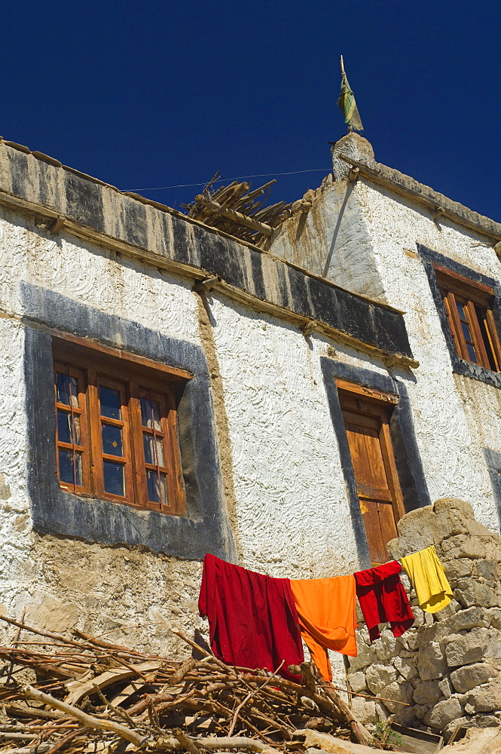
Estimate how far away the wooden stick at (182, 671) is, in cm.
456.6
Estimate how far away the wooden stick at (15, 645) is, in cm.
455.5
